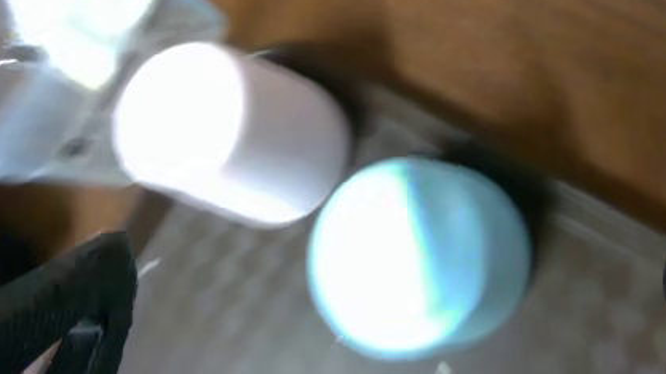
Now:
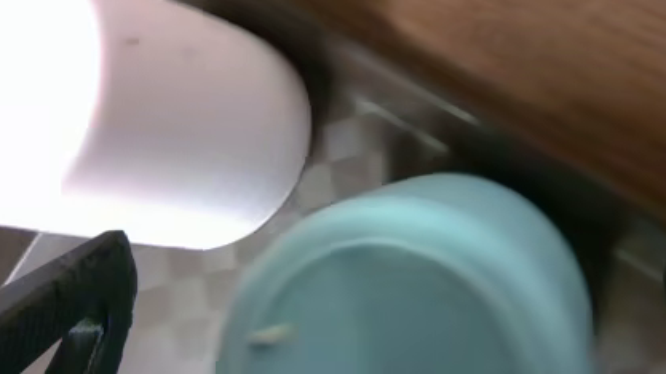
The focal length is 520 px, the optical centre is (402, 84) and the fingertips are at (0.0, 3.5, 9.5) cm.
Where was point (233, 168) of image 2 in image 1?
[306, 165]
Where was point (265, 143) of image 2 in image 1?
[320, 149]
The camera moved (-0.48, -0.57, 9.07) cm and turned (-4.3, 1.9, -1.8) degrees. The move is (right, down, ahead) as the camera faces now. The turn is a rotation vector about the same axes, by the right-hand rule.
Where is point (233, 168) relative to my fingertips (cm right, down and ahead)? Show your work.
Same point in image 1: (306, 165)
Lens distortion: small
Corrected for the turn = (306, 165) rotated by (4.3, -1.9, 1.8) degrees = (287, 123)
Shift in x = 287 - 233 = 54 px
Pixels from centre = 287 - 402 = -115 px
Depth = (focal length × move right - pixels from centre × move ahead) / shift = (520 × (-0.48) - (-115) × 9.07) / 54 = (-249.6 - (-1043.05)) / 54 = 793.45 / 54 = 14.7 cm
Right of the camera = (x - centre x) × depth / focal length = (233 - 402) × 14.7 / 520 = -4.8 cm
Down from the camera = (y - centre y) × depth / focal length = (168 - 84) × 14.7 / 520 = 2.4 cm
Offset = (right, down, depth) - fingertips = (-4.8, 2.4, 14.7) - (0.0, 3.5, 9.5) = (-4.8, -1.1, 5.2) cm
If I closed now, would that point be between the fingertips? no
